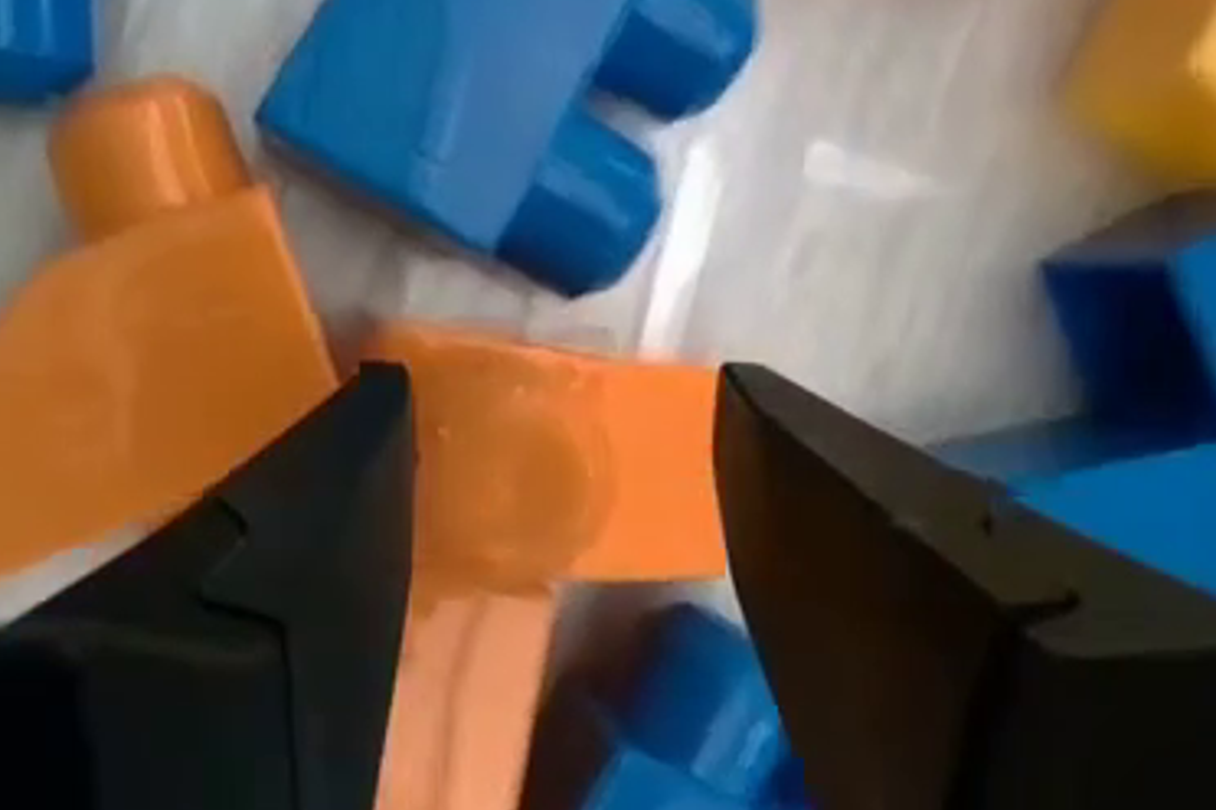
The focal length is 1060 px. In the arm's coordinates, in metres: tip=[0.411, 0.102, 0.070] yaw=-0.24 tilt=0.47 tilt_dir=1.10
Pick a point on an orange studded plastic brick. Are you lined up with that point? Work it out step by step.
Orange studded plastic brick: at (514, 462)
Where the gripper would land: (532, 420)
Offset right in the image ≈ -0.002 m
Offset up in the image ≈ -0.005 m
Image right, in the arm's axes = (cos(yaw), sin(yaw)) = (cos(-0.24), sin(-0.24)) = (0.971, -0.238)
Image up, in the arm's axes = (-sin(yaw), cos(yaw)) = (0.238, 0.971)
Move = offset right * image right + offset up * image up = -0.002 * (0.971, -0.238) + (-0.005) * (0.238, 0.971) = (-0.003, -0.004) m
Target = tip + move = (0.411, 0.102) + (-0.003, -0.004) = (0.408, 0.098) m
Length of the move = sqrt((-0.003)^2 + (-0.004)^2) = 0.005 m
Lined up (within 0.02 m)? 0.005 < 0.02, so yes
